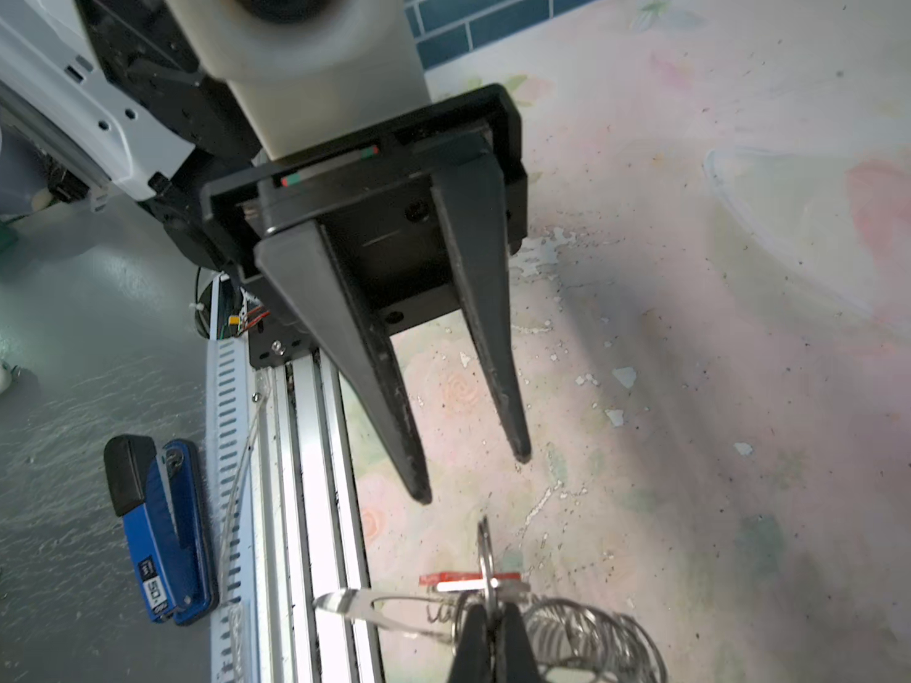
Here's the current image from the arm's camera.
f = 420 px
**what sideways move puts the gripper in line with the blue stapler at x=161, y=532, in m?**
left by 0.264 m

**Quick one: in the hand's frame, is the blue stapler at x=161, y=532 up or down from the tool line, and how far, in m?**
down by 0.162 m

